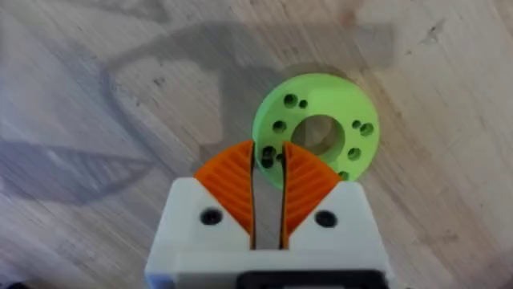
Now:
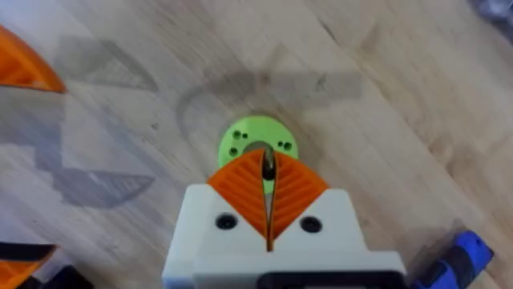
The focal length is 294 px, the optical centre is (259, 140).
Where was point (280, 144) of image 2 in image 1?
[355, 123]
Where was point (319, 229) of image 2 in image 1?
on the gripper
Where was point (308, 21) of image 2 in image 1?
out of view
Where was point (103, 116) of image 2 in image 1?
[70, 57]
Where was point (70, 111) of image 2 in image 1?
[10, 42]
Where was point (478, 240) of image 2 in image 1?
out of view
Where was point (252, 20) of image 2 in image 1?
out of view
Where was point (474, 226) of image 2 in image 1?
out of view
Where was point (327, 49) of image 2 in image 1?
out of view
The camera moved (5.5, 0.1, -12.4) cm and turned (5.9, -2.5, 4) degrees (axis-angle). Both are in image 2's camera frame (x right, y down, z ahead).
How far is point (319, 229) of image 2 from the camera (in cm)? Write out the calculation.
Match in image 1: it moves with the camera, so can't triangulate
Depth by eye ≈ 13.3 cm
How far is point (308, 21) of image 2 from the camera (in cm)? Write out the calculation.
Match in image 1: out of view, so can't triangulate
Depth by eye ≈ 30.9 cm
